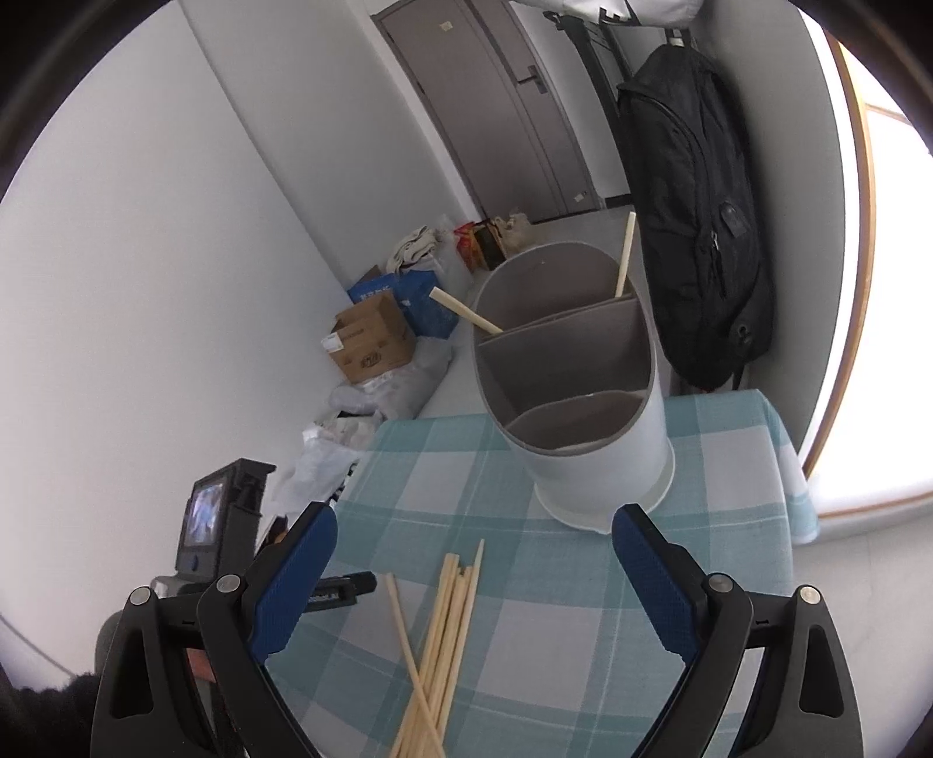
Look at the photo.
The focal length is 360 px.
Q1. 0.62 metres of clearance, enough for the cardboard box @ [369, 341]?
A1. Yes.

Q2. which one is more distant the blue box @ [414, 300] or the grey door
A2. The grey door.

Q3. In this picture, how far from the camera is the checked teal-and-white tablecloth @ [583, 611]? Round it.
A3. About 0.21 metres.

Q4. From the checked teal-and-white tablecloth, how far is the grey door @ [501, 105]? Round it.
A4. About 2.55 metres.

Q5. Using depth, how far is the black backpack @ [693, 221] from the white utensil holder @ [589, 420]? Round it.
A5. About 0.27 metres.

